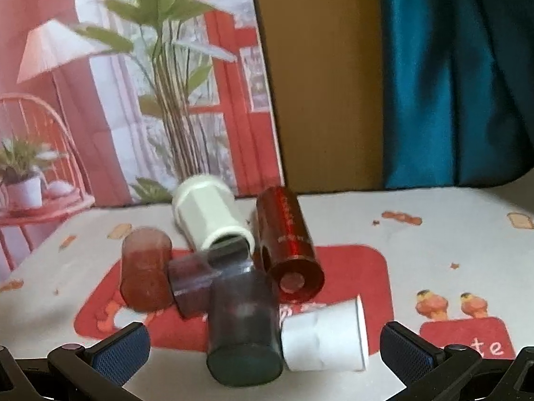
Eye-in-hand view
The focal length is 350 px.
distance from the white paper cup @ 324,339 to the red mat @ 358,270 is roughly 155 mm
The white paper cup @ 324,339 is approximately 68 mm in width.
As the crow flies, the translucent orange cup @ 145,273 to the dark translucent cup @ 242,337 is 158 mm.
